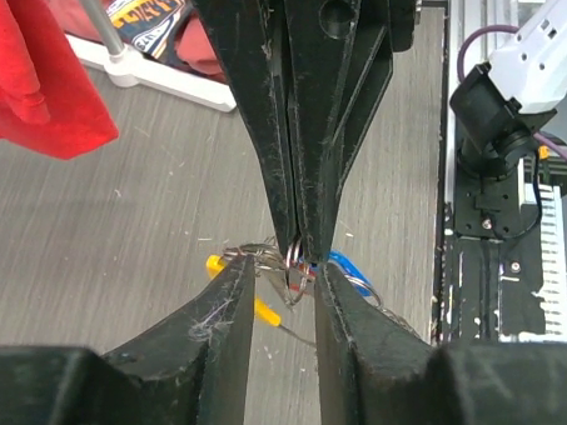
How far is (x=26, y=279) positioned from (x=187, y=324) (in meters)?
0.583

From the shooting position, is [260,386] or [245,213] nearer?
[260,386]

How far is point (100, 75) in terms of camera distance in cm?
70.3

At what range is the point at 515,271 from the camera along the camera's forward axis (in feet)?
1.707

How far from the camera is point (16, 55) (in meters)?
0.345

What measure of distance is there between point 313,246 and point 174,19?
616 millimetres

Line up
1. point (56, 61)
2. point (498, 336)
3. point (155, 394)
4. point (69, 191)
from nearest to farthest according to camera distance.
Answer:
point (155, 394) < point (56, 61) < point (498, 336) < point (69, 191)

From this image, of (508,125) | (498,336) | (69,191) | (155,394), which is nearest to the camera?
(155,394)

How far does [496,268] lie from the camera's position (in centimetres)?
52.5

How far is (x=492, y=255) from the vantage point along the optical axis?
531 mm

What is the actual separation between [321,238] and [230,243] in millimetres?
429

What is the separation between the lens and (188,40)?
635 mm

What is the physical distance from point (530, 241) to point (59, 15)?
70.4cm

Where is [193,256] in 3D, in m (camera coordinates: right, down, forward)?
(-0.105, 0.052, 0.577)

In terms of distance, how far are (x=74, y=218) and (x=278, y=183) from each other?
53.9 cm

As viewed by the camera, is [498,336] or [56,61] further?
[498,336]

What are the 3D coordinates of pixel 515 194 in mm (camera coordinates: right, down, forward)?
(261, -20, 546)

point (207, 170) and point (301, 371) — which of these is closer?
point (301, 371)

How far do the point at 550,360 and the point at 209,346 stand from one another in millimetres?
58

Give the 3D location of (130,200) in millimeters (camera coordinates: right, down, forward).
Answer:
(-192, -15, 618)

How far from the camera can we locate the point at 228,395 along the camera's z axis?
0.098 metres

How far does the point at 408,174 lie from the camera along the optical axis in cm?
58.4

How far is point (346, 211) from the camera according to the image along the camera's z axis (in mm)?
575
